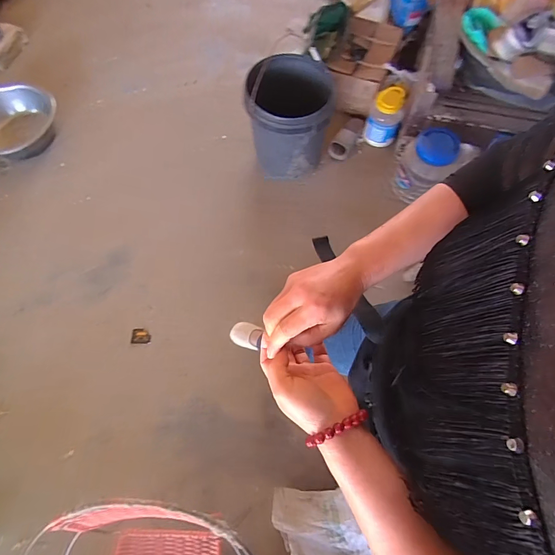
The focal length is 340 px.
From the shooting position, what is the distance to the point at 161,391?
1333mm

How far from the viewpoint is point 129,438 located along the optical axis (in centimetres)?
128.6

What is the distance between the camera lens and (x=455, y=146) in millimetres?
1377

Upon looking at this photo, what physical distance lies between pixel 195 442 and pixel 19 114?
1.89 meters

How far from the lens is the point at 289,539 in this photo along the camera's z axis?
1090mm

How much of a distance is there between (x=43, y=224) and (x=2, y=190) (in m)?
0.28

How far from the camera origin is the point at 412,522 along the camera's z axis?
0.941ft

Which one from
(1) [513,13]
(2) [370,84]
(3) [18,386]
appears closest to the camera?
(1) [513,13]

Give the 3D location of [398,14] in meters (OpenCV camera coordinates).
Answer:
(0.608, -1.322, 1.735)

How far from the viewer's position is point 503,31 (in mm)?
1115

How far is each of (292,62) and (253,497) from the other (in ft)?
5.64

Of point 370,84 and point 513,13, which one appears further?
point 370,84

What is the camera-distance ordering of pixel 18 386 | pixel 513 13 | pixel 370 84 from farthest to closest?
1. pixel 370 84
2. pixel 18 386
3. pixel 513 13

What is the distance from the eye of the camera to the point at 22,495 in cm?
120.8

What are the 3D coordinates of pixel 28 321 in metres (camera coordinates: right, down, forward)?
(-1.019, 0.181, 1.421)

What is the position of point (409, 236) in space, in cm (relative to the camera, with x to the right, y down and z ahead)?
(14.3, -4.5, 37.3)

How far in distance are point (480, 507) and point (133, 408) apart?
4.432ft

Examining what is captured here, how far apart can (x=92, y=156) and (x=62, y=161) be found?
14.2cm

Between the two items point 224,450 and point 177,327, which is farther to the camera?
point 177,327

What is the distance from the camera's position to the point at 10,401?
132.3 cm

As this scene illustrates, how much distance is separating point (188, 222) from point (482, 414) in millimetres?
1609

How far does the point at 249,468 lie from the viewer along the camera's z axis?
1.21 m

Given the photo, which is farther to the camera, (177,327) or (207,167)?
(207,167)
